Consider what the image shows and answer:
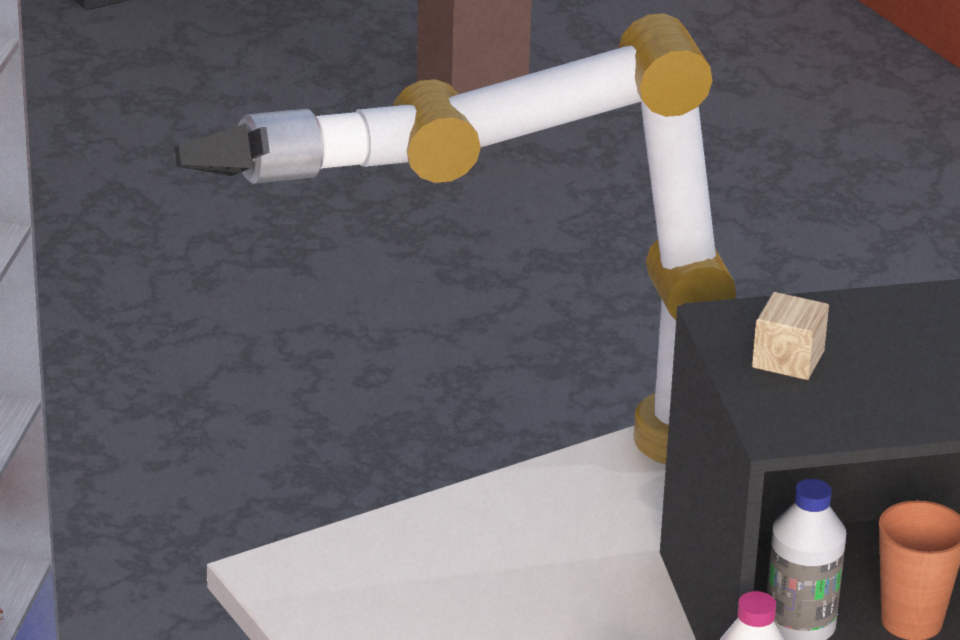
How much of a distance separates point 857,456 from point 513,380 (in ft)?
5.78

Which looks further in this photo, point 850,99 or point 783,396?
point 850,99

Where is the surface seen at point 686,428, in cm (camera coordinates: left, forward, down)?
(-17.7, 265.3, 9.3)

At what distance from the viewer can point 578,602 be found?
272.6cm

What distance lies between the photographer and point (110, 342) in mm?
4274

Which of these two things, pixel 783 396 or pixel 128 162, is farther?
pixel 128 162

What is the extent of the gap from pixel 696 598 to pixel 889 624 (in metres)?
0.17

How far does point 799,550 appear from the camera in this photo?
261.3cm

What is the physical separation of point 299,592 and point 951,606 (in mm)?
573

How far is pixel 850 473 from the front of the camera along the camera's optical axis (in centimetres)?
278.5

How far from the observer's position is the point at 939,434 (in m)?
2.50

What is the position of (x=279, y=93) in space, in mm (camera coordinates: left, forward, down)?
(316, 4888, -357)

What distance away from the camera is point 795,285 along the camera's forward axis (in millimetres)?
4445

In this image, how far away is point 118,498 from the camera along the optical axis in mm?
3969

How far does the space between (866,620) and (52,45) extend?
2.62 meters

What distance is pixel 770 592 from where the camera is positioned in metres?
2.66

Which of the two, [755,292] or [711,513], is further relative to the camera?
[755,292]
